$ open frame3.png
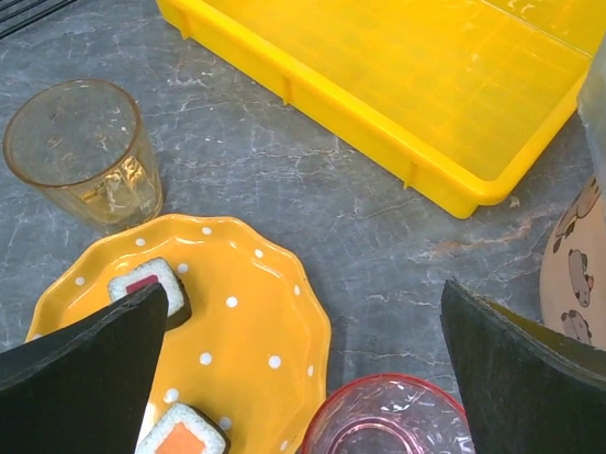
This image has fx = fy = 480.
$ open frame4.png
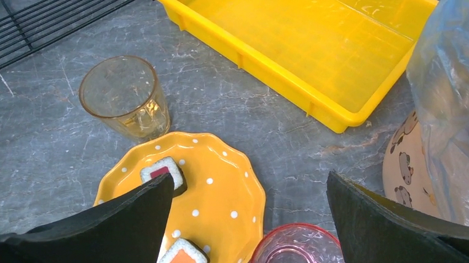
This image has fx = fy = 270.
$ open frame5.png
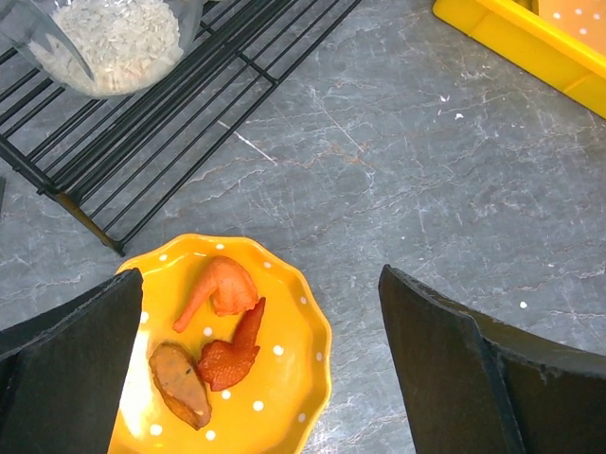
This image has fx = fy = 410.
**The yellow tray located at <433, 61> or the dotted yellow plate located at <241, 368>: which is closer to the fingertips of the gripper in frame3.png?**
the dotted yellow plate

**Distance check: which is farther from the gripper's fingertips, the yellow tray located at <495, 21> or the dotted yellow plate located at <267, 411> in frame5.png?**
the yellow tray

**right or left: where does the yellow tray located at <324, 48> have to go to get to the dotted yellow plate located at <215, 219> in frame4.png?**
left

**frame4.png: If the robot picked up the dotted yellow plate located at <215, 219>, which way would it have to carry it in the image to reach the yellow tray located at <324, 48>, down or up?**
up

